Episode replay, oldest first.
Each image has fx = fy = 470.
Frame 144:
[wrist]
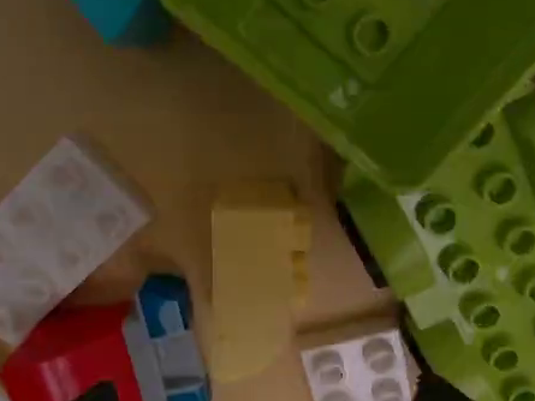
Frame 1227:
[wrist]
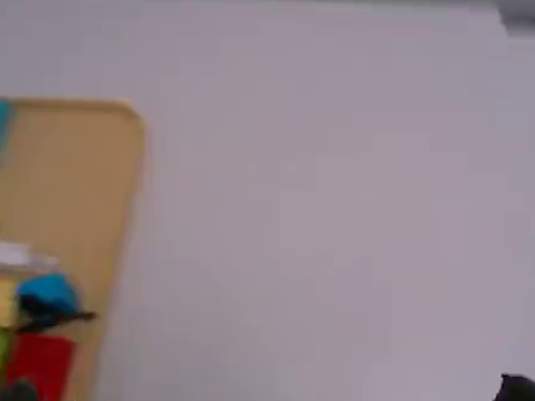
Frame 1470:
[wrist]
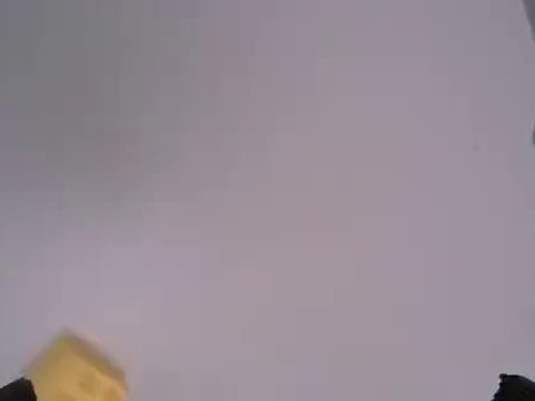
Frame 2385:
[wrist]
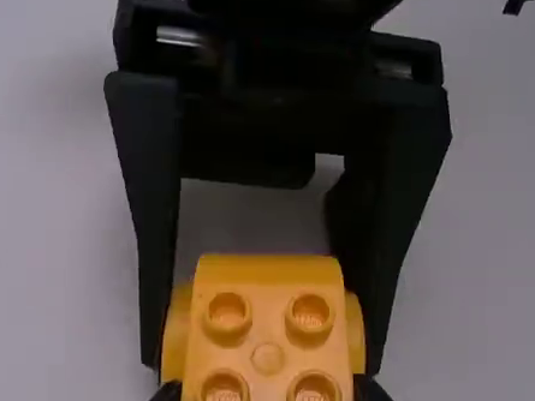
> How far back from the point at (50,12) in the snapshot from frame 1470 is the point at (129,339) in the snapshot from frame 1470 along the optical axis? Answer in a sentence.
The distance from the camera to the point at (129,339) in the snapshot from frame 1470 exceeds that to the point at (50,12) in the snapshot from frame 1470 by 4.1 cm.
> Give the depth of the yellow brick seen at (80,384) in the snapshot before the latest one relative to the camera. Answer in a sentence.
The range from the camera to the yellow brick seen at (80,384) in the snapshot before the latest one is 24.7 cm.
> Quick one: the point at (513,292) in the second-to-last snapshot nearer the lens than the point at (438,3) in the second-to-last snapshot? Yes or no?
no
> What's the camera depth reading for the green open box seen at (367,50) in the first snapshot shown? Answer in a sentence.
The photo places the green open box seen at (367,50) in the first snapshot shown at a depth of 11.1 cm.
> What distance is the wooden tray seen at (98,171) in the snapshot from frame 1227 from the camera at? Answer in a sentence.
From where the picture was taken, the wooden tray seen at (98,171) in the snapshot from frame 1227 is about 39.6 cm away.
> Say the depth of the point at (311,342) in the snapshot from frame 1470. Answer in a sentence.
The point at (311,342) in the snapshot from frame 1470 appears at a camera distance of 32.6 cm.
